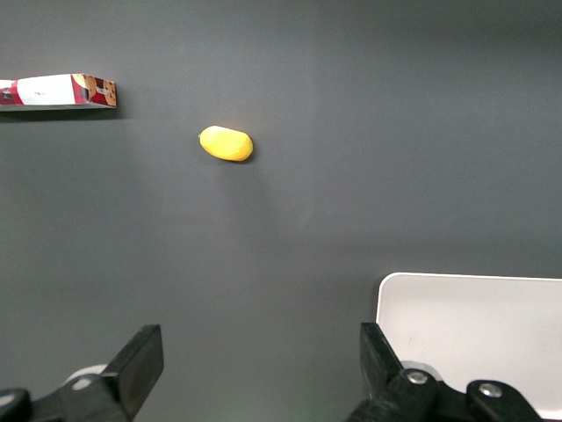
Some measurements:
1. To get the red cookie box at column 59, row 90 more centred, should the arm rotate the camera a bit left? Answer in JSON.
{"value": "yes"}
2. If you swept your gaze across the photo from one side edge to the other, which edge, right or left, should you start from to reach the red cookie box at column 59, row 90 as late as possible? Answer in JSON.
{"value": "right"}
